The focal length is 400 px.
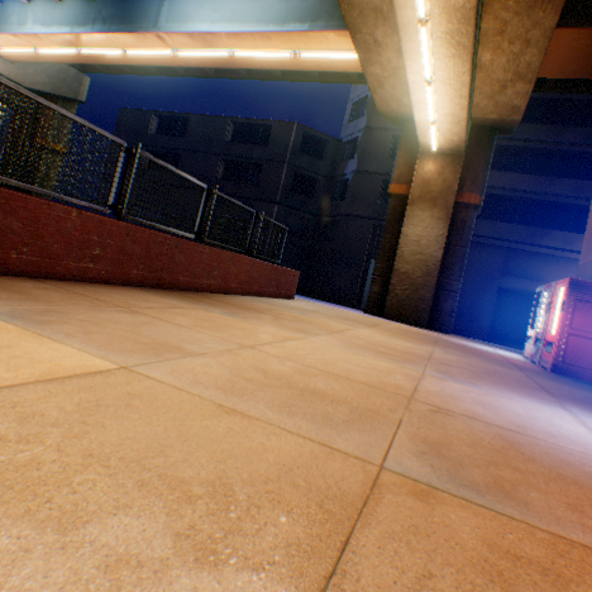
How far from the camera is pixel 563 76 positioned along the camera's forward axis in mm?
10403

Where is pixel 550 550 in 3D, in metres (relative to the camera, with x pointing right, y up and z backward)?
(0.88, -0.87, -1.47)

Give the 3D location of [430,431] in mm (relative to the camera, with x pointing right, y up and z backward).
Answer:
(809, -804, -2498)

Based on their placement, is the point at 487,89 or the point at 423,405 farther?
the point at 487,89

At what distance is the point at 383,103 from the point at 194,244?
861cm

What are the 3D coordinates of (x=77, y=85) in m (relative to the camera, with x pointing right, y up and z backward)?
(-12.07, 11.69, -21.59)

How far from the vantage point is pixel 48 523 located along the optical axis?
1.04m

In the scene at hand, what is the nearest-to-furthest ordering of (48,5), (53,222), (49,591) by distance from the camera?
(49,591) < (53,222) < (48,5)

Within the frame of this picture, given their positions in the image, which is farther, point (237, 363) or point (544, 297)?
point (544, 297)

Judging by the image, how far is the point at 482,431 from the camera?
2768mm

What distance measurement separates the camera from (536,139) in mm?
22671

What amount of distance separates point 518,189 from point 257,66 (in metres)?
17.2

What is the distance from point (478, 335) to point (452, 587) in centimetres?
2487

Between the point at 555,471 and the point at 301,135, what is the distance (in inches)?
1142

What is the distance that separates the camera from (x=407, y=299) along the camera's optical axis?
14.0 meters

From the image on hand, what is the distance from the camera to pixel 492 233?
23.4 metres

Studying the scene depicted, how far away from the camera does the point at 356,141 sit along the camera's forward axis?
92.1ft

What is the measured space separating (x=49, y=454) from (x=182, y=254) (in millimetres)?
6265

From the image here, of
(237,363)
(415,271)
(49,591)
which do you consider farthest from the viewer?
(415,271)

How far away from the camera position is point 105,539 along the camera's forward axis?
1.03 metres

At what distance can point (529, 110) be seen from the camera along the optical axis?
23426 millimetres

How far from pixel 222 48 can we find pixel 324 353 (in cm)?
1274

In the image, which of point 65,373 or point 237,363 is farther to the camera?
point 237,363
